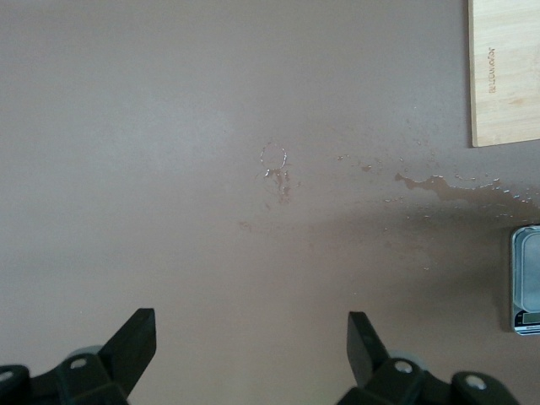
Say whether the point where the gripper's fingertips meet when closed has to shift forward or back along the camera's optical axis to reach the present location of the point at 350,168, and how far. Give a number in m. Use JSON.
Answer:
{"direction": "forward", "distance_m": 0.407}

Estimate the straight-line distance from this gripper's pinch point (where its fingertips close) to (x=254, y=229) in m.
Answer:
0.43

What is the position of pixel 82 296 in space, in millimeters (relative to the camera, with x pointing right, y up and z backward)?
(-370, -176, -630)

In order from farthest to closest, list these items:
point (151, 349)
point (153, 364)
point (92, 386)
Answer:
point (153, 364), point (151, 349), point (92, 386)

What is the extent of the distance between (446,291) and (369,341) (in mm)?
572

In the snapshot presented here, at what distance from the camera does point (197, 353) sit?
2.108 ft

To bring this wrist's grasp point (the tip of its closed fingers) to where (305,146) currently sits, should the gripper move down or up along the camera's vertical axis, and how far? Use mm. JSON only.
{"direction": "up", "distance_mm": 166}

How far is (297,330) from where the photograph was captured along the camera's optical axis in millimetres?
627

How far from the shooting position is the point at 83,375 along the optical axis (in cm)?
9.9

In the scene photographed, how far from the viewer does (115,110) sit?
56.7cm

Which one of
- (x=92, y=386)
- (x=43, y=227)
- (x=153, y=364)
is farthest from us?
(x=153, y=364)

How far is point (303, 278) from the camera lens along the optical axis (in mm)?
609

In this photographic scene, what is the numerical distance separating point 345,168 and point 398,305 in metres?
0.28

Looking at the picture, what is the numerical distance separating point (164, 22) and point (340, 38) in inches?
11.52

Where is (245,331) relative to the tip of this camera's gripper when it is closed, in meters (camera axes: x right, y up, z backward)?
(-0.041, -0.180, -0.467)

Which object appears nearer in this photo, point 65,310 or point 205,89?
point 205,89

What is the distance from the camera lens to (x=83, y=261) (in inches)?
24.31

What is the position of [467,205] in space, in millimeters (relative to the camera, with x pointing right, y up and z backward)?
(345, 1, -576)

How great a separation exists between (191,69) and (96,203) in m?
0.30

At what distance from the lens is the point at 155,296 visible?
2.051 ft

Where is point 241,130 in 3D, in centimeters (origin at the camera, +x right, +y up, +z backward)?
(-5.3, 13.1, -56.6)

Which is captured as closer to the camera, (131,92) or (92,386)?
(92,386)

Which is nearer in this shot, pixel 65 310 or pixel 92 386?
pixel 92 386

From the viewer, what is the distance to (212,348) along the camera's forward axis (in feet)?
2.10

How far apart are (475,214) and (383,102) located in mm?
259

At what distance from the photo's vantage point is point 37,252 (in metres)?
0.62

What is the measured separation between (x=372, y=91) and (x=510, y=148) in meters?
0.26
